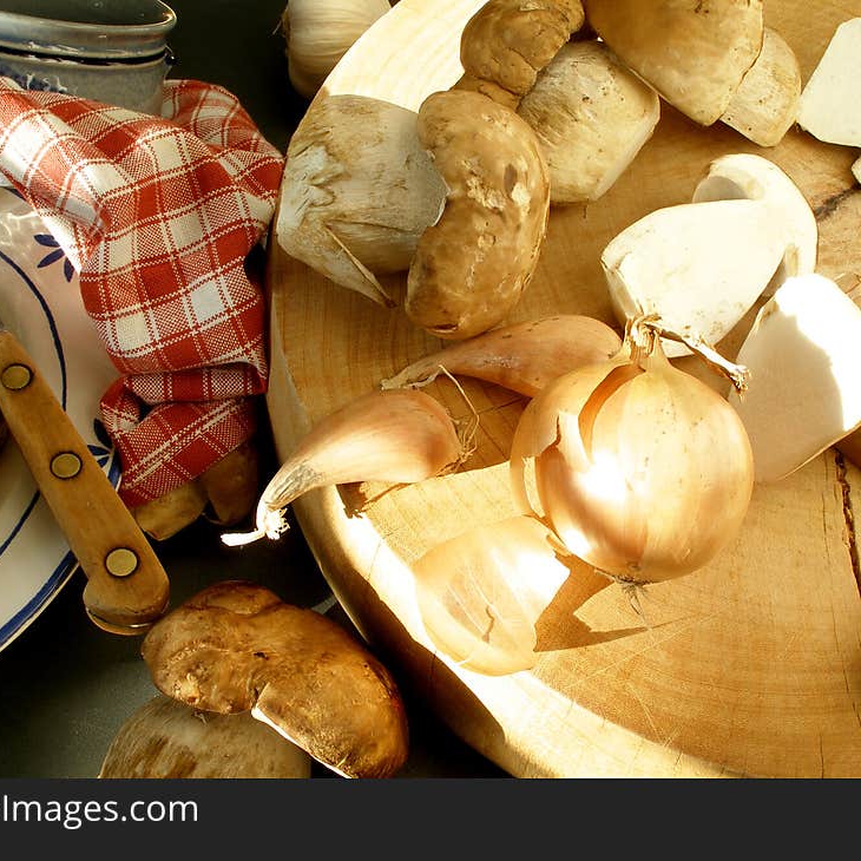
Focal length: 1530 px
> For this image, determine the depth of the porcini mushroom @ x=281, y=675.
Approx. 0.454 m.
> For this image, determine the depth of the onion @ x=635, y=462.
Approx. 0.426 m.
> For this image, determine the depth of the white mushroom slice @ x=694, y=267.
Approx. 0.496 m.
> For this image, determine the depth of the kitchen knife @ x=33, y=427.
Approx. 0.513 m.
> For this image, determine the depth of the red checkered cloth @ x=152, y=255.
Approx. 0.541 m.
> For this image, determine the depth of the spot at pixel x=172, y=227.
Approx. 0.544 m.
